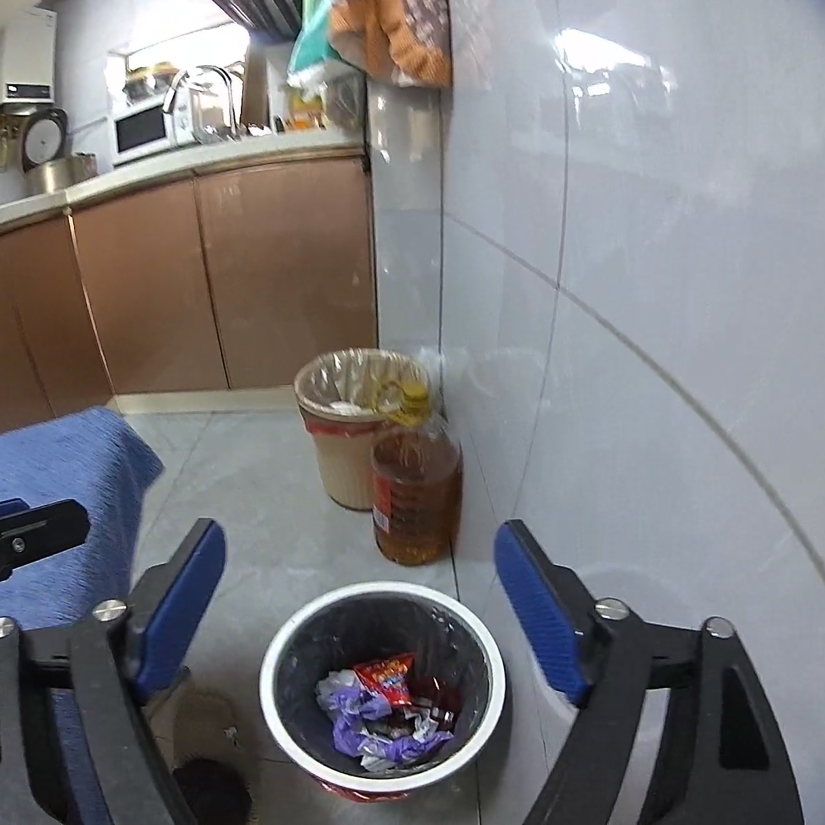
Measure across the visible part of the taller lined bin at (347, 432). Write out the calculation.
Actual span ~ 30.6 cm
Edge pixels: (319, 470), (377, 349)
Apparent span = sqrt((377 - 319)**2 + (470 - 349)**2) = 134 px
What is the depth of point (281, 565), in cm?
80.2
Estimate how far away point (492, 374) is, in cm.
49.8
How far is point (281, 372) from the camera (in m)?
1.210
